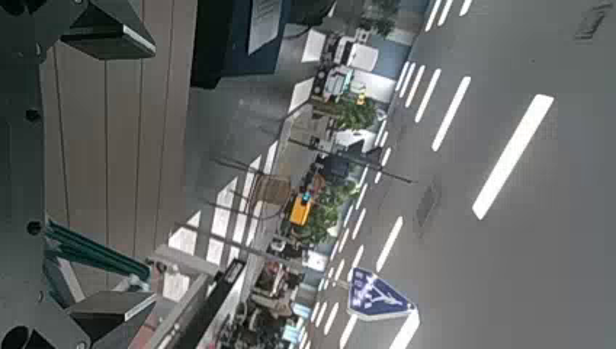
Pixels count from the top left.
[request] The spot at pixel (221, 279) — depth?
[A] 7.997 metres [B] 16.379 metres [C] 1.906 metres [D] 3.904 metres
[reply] [C] 1.906 metres
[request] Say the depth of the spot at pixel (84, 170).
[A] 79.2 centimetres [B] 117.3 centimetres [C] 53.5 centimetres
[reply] [C] 53.5 centimetres
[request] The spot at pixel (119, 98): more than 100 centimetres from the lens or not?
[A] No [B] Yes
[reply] [A] No
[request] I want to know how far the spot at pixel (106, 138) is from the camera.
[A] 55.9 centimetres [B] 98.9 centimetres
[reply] [A] 55.9 centimetres
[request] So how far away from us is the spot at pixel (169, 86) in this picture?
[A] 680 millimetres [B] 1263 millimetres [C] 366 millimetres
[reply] [A] 680 millimetres
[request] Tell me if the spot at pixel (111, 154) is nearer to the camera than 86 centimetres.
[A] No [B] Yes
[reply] [B] Yes
